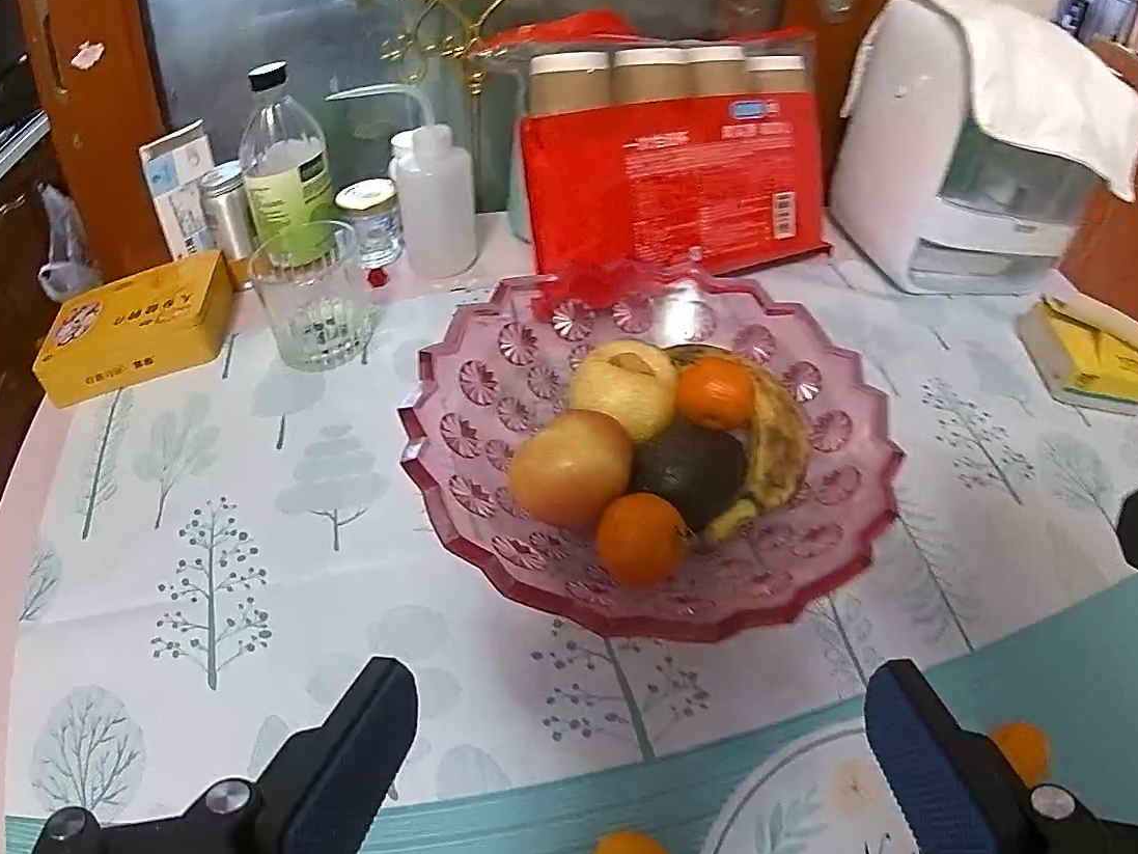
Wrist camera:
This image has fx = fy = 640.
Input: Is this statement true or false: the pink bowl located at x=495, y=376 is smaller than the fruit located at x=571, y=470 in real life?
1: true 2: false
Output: 2: false
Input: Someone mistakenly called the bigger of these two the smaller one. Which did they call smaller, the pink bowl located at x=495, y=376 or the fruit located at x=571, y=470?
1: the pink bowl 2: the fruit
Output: 1: the pink bowl
